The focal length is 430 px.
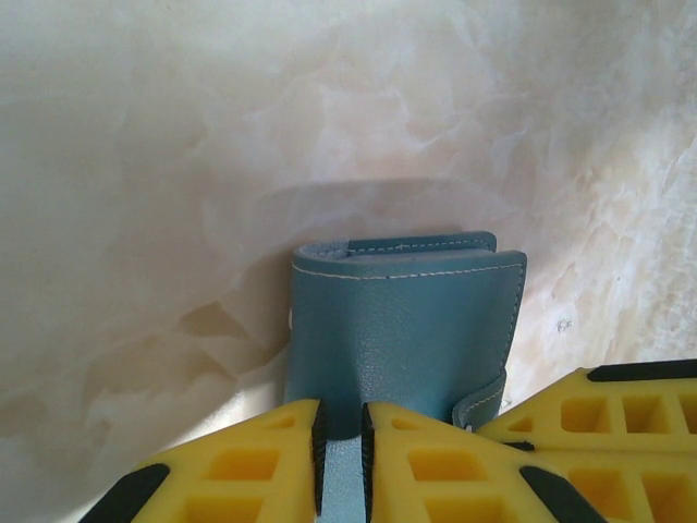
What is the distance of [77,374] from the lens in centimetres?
7.8

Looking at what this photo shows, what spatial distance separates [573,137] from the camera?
6.82 inches

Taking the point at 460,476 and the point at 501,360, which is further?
the point at 501,360

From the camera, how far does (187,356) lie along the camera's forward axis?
3.58 inches

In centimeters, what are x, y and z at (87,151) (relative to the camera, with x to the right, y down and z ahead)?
(-4.3, -1.9, 7.2)

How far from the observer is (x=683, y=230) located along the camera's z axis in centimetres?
29.8

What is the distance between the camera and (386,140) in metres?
0.112

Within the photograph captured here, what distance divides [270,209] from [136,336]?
0.038 metres

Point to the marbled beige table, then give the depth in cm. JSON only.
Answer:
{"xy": [164, 163], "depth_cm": 8.0}

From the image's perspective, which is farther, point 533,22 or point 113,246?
point 533,22

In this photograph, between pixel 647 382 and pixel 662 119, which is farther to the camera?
pixel 662 119

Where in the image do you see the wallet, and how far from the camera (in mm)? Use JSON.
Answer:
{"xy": [403, 328], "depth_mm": 97}

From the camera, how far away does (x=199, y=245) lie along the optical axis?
0.287 ft

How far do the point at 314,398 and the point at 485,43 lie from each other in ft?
0.372

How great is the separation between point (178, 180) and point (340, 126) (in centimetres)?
4.1

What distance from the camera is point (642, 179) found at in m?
0.229

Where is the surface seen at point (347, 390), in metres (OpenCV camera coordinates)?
(0.001, 0.028, 0.095)

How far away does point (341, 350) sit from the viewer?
9.2cm
